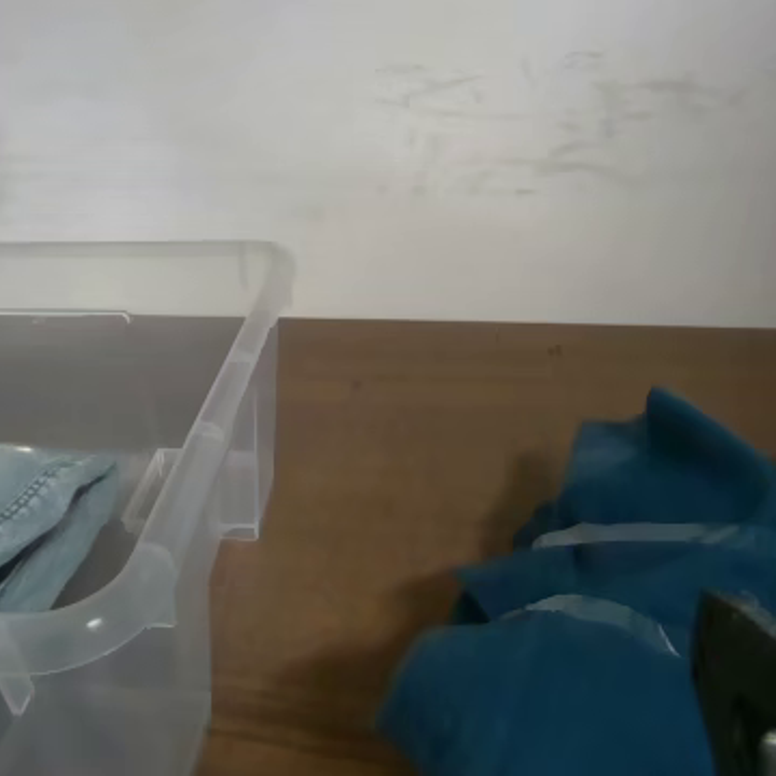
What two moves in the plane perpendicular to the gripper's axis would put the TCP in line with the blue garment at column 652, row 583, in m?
0.118 right; 0.087 down

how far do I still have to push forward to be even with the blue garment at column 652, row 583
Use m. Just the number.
0.114

